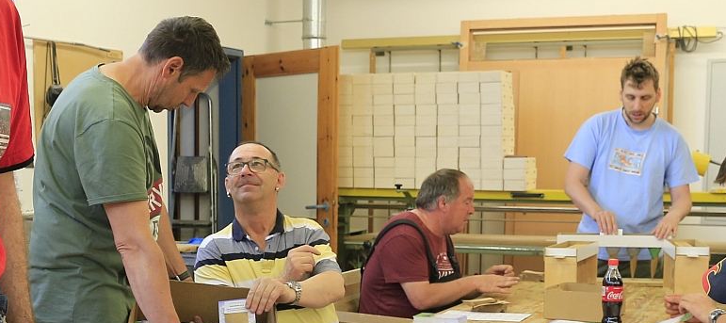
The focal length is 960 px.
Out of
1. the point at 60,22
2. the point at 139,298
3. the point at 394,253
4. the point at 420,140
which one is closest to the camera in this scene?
the point at 139,298

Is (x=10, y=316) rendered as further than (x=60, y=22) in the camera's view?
No

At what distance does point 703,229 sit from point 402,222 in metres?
4.32

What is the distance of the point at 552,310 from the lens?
346cm

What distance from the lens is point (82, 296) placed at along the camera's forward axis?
7.90 ft

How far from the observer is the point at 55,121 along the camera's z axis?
2.34m

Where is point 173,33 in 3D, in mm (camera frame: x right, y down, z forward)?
(-488, -328, 2431)

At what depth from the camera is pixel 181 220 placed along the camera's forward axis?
22.6 ft

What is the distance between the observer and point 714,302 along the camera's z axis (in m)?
3.46

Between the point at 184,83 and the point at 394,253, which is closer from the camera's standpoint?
the point at 184,83

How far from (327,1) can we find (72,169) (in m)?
6.26

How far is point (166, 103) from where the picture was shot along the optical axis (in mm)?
2512

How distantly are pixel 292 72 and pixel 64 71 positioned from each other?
7.33ft

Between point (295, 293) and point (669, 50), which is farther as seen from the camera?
point (669, 50)

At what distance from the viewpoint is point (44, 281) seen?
7.92 feet

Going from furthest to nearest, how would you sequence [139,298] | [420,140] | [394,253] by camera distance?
[420,140]
[394,253]
[139,298]

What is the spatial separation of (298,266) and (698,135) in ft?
16.8

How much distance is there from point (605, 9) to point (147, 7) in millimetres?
3607

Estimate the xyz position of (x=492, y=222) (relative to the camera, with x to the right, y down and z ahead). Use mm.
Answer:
(1004, 486, 7756)

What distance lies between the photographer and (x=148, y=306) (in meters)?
2.21

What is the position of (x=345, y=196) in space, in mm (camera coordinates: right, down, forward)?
(-151, 268, 7377)

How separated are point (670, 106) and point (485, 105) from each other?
1486 mm

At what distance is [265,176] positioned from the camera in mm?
3182
